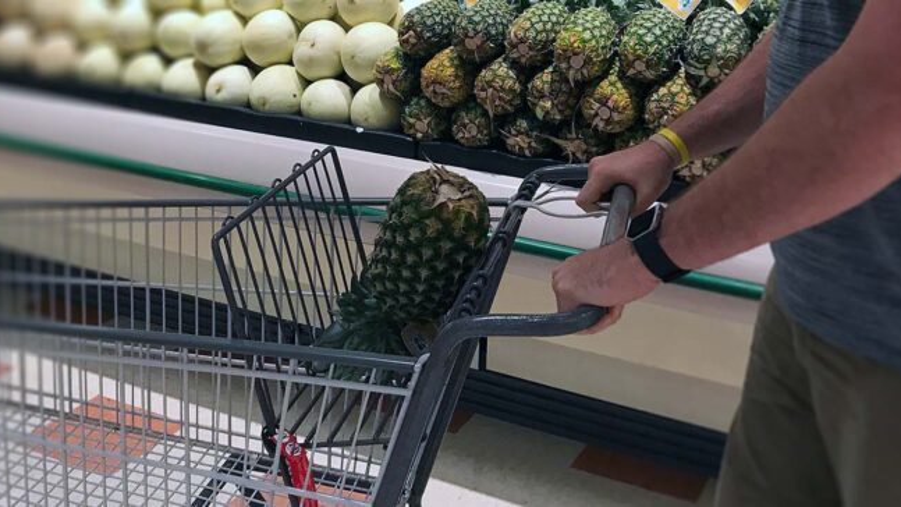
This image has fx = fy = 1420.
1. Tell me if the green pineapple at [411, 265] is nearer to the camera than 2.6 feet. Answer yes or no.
No
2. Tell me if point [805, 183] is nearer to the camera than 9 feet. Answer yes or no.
Yes
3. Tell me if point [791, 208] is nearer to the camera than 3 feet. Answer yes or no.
No
